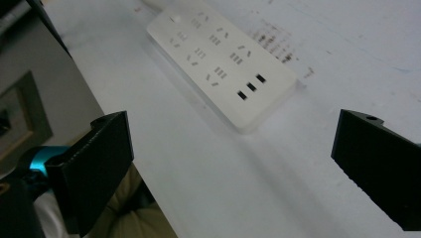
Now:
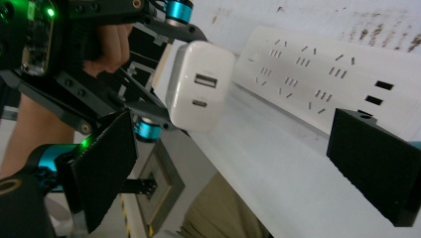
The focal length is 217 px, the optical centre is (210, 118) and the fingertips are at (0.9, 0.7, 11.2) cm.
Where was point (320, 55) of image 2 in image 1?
[229, 39]
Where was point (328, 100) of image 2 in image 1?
[222, 77]
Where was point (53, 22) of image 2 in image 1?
out of view
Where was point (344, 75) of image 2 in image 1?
[239, 62]
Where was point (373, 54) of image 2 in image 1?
[263, 54]
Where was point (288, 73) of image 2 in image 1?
[200, 45]
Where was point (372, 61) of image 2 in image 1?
[260, 60]
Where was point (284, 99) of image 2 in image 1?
[189, 65]
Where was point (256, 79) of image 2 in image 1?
[171, 40]
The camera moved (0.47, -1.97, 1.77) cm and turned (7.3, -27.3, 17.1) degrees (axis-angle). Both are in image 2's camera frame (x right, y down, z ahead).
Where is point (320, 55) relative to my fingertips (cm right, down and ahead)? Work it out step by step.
Match in image 1: (229, 39)
Lens distortion: small
Corrected for the turn = (229, 39) rotated by (-7.3, 27.3, -17.1) degrees = (317, 42)
Disparity in y = 42 - 55 = -13 px
Pixels from centre = 42 - 118 = -76 px
Depth = (focal length * move down - pixels from centre * move ahead) / disparity = (217 * (-1.97) - (-76) * 1.77) / (-13) = (-427.49 - (-134.52)) / (-13) = -292.97 / (-13) = 22.5 cm
Right of the camera: about 11.5 cm
Down from the camera: about -6.7 cm
Offset = (right, down, depth) - fingertips = (11.5, -6.7, 22.5) - (0.9, 0.7, 11.2) = (10.6, -7.4, 11.3) cm
If I closed now, would that point be between the fingertips? no
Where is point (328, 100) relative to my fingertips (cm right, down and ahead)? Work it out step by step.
Match in image 1: (222, 77)
Lens distortion: small
Corrected for the turn = (222, 77) rotated by (-7.3, 27.3, -17.1) degrees = (324, 83)
Disparity in y = 83 - 100 = -17 px
Pixels from centre = 83 - 118 = -35 px
Depth = (focal length * move down - pixels from centre * move ahead) / disparity = (217 * (-1.97) - (-35) * 1.77) / (-17) = (-427.49 - (-61.95)) / (-17) = -365.54 / (-17) = 21.5 cm
Right of the camera = (x - centre x) * depth / focal length = (328 - 210) * 21.5 / 217 = 11.7 cm
Down from the camera = (y - centre y) * depth / focal length = (100 - 118) * 21.5 / 217 = -1.8 cm
Offset = (right, down, depth) - fingertips = (11.7, -1.8, 21.5) - (0.9, 0.7, 11.2) = (10.8, -2.5, 10.3) cm
If I closed now, would that point be between the fingertips? no
